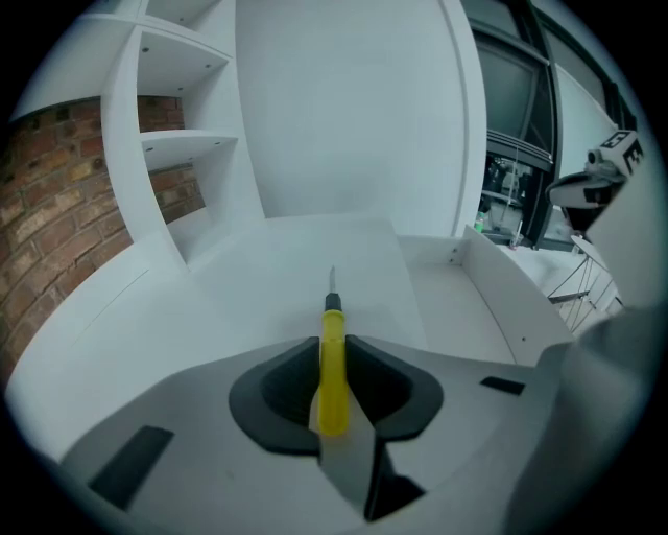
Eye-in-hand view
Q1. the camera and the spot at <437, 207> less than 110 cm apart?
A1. Yes

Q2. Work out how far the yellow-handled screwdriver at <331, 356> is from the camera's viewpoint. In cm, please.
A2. Approximately 9.9 cm

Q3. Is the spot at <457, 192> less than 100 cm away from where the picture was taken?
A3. Yes

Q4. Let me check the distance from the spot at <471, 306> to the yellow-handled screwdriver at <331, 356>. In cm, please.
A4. Approximately 33.6 cm

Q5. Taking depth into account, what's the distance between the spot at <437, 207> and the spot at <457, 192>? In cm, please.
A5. Approximately 11.6 cm

